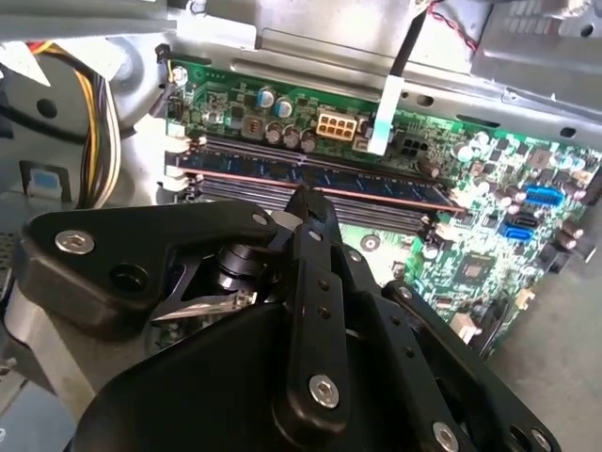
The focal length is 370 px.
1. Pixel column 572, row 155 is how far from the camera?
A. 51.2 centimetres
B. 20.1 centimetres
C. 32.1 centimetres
B. 20.1 centimetres
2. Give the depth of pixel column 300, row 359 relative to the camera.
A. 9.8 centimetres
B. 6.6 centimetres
B. 6.6 centimetres
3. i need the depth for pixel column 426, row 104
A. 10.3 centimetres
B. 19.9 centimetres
B. 19.9 centimetres
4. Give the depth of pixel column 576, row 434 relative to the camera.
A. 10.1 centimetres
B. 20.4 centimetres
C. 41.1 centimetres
B. 20.4 centimetres
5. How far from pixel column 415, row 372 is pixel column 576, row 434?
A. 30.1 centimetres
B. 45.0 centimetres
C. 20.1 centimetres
C. 20.1 centimetres
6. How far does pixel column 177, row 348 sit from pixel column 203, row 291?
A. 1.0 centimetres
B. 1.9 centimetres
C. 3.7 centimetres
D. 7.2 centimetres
C. 3.7 centimetres
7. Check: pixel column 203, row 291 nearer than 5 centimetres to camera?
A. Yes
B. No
B. No
